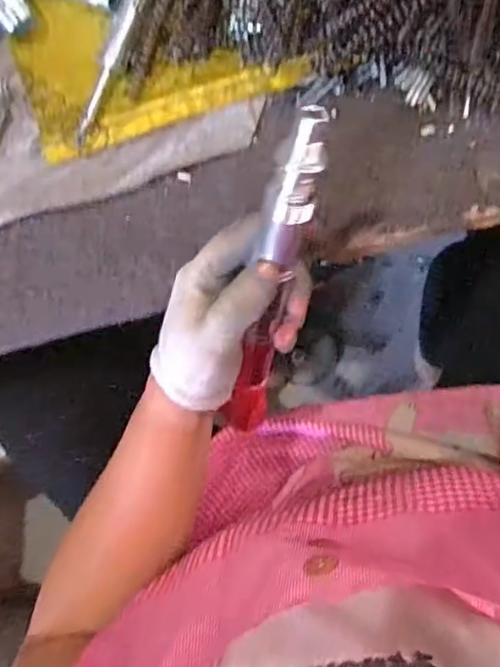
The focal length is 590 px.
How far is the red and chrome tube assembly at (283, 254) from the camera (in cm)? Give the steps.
Opposite edges: (316, 104), (234, 428)
True size ≈ 20.3 cm
Size in pixels = √((316 - 234)² + (428 - 104)²) = 334 px
Distance = focal length × true size / size in pixels = 590 × 20.3 / 334 = 35.9 cm
